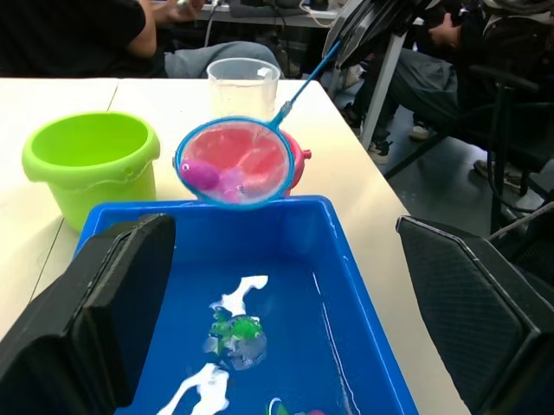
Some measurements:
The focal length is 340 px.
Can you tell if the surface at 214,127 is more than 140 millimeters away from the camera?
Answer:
Yes.
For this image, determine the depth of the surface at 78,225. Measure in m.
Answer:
0.321 meters.
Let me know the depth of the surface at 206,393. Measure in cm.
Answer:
22.5 centimeters.
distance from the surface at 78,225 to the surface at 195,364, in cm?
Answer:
18.0 centimeters.
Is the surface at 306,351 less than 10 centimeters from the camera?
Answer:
No.
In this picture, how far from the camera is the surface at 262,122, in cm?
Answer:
22.3 centimeters.
